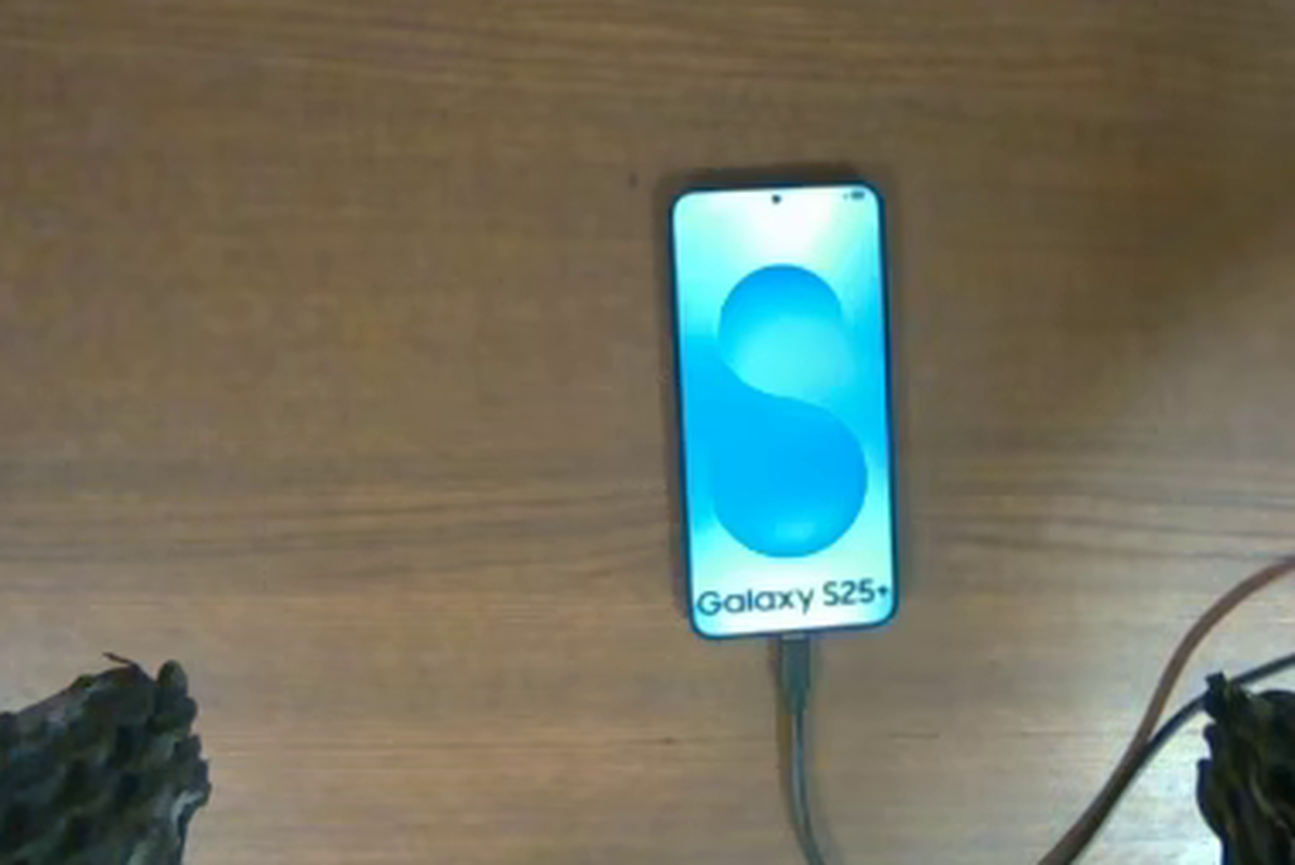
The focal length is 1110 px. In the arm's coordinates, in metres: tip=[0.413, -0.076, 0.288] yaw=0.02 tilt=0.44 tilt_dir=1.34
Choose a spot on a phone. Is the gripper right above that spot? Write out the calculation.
Phone: at (777, 247)
Going straight down, the gripper lands at: (618, 417)
Error right in the image ~ 0.054 m
Error up in the image ~ 0.060 m
Image right, in the arm's axes = (cos(yaw), sin(yaw)) = (cos(0.02), sin(0.02)) = (1.000, 0.020)
Image up, in the arm's axes = (-sin(yaw), cos(yaw)) = (-0.020, 1.000)
Move = error right * image right + error up * image up = 0.054 * (1.000, 0.020) + 0.060 * (-0.020, 1.000) = (0.053, 0.061) m
Target = tip + move = (0.413, -0.076) + (0.053, 0.061) = (0.466, -0.015) m
Distance to move = sqrt(0.053**2 + 0.061**2) = 0.081 m
Lined up (within 0.02 m)? 0.081 >= 0.02, so no
